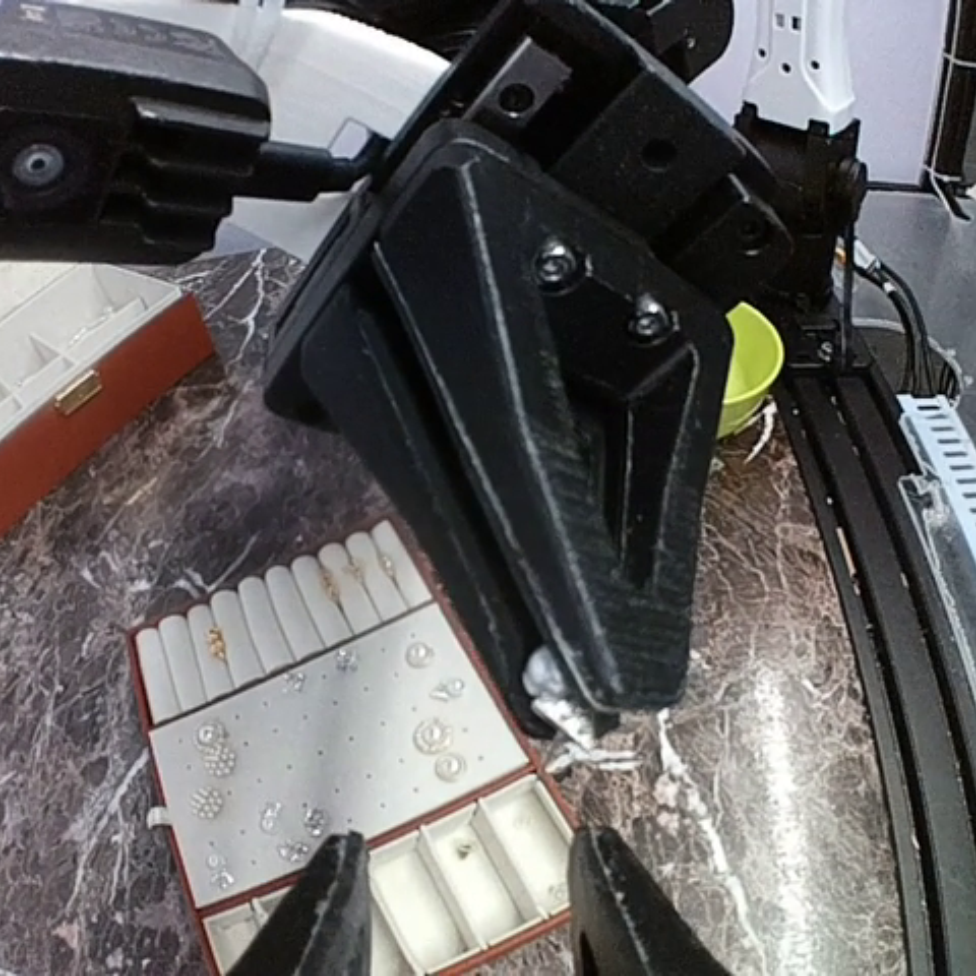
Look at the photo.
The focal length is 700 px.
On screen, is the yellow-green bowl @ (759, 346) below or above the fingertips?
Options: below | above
above
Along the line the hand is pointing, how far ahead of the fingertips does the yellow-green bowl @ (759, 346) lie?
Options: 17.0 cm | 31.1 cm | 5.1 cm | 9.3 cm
31.1 cm
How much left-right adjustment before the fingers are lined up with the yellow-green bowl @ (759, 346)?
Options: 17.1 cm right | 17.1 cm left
17.1 cm right
